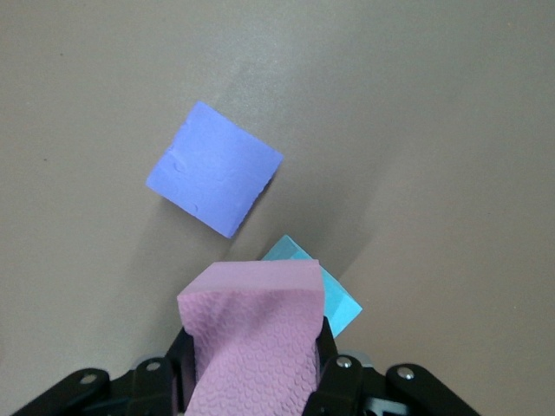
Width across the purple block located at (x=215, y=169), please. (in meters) 0.058 m
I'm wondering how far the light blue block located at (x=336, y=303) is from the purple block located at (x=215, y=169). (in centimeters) 11.2 cm
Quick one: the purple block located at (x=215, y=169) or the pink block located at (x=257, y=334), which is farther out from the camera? the purple block
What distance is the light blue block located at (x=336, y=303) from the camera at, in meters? 0.212 m
